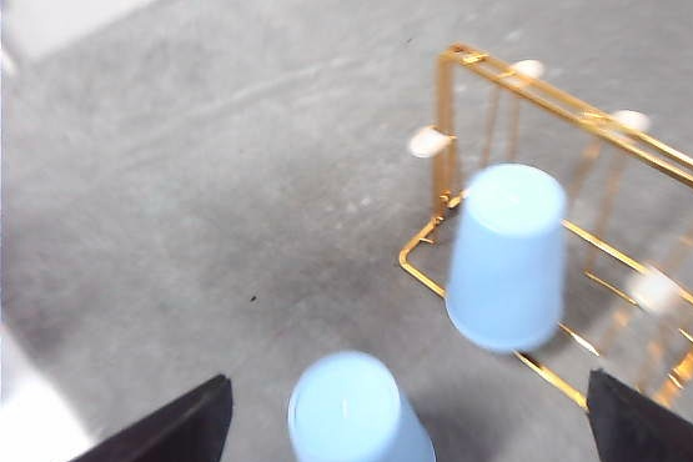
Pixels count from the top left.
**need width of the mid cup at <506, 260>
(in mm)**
Close to 72 millimeters.

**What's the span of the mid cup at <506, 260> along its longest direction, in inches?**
5.0 inches, roughly.

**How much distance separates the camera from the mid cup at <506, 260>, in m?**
It's about 0.324 meters away.

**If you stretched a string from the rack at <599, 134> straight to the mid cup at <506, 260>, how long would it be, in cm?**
8.8 centimeters

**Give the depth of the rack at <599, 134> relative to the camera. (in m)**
It's 0.318 meters away.

